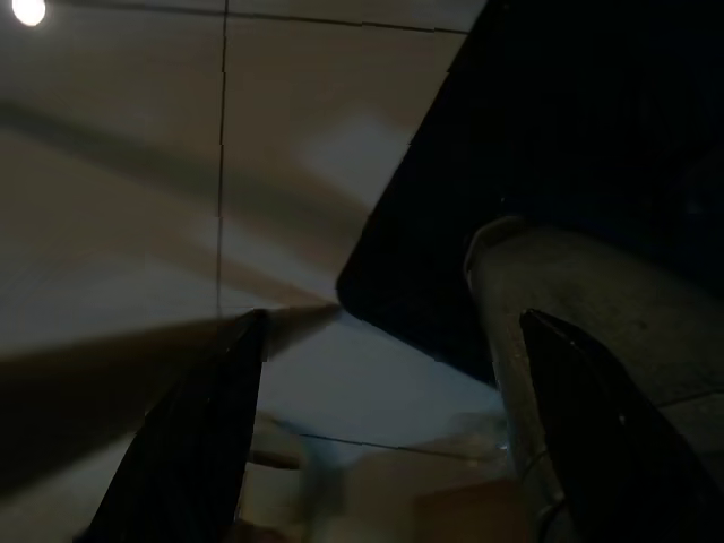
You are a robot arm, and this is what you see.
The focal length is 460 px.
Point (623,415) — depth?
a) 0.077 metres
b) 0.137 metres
a) 0.077 metres
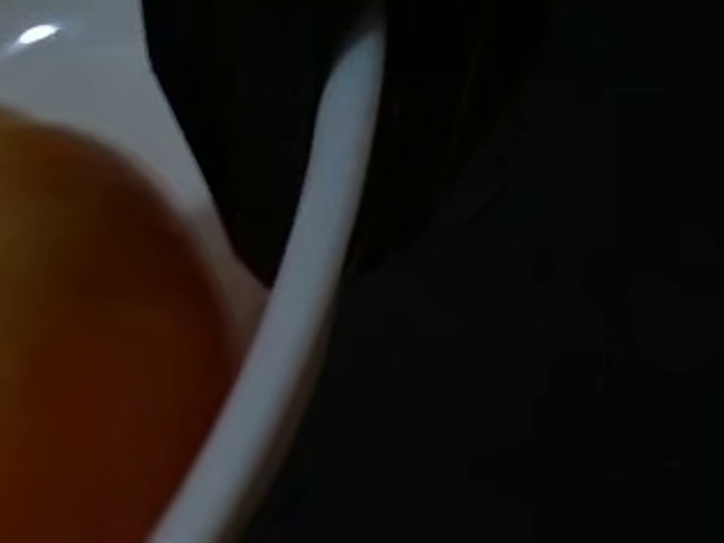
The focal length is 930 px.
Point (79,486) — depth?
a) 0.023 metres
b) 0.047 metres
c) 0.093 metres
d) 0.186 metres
c) 0.093 metres
